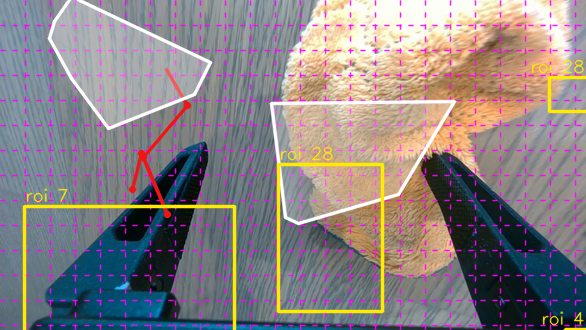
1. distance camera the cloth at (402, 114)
Depth: 9.9 cm.
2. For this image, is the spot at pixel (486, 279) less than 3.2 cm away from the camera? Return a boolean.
False
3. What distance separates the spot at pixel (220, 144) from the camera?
The spot at pixel (220, 144) sits about 18.4 cm away.
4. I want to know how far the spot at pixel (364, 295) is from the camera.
I'd estimate 20.4 cm.
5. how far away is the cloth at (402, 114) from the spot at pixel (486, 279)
That's roughly 5.4 cm.
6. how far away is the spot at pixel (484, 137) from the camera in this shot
Approximately 15.1 cm.
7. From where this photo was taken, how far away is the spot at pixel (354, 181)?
Maybe 12.7 cm.
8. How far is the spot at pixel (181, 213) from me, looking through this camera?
About 8.8 cm.
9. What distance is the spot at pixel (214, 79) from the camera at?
The depth is 16.9 cm.
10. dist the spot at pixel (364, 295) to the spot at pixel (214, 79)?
Around 17.3 cm.
